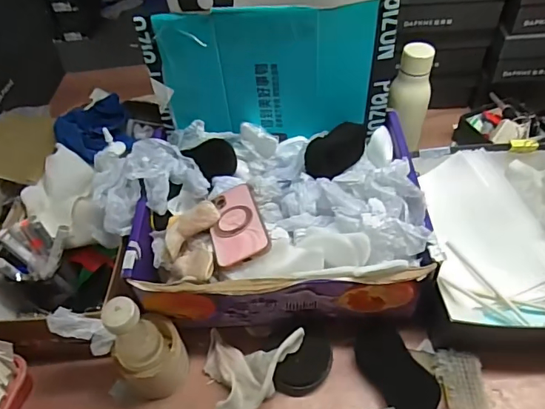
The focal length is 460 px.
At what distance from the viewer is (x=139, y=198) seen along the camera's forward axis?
2.219 ft

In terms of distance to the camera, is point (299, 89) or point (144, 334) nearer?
point (144, 334)

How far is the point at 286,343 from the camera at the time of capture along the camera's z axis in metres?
0.60

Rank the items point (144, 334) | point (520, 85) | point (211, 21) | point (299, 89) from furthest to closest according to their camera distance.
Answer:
point (520, 85)
point (299, 89)
point (211, 21)
point (144, 334)

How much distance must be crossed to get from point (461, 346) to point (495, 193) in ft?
0.83

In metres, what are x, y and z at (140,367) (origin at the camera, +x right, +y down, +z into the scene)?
(-0.166, 0.204, 0.576)

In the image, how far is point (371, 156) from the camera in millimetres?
753

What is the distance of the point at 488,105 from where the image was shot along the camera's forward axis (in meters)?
0.92

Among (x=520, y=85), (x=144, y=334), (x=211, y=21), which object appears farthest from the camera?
(x=520, y=85)

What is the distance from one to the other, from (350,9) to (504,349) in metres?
0.50

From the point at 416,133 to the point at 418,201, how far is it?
22.8 centimetres

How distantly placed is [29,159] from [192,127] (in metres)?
0.32

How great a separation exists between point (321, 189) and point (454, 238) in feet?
0.89

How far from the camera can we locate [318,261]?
23.40 inches

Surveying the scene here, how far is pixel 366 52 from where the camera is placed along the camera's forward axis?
26.08 inches

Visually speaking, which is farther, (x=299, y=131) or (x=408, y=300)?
(x=299, y=131)

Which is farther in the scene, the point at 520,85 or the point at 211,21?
the point at 520,85

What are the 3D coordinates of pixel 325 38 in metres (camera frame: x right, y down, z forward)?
(0.072, -0.228, 0.637)

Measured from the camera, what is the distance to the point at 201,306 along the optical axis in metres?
0.63

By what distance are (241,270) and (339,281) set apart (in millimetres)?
125

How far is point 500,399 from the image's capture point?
24.01 inches

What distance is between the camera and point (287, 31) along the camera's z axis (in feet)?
2.06

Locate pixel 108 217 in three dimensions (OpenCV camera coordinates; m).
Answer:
(-0.236, 0.019, 0.658)
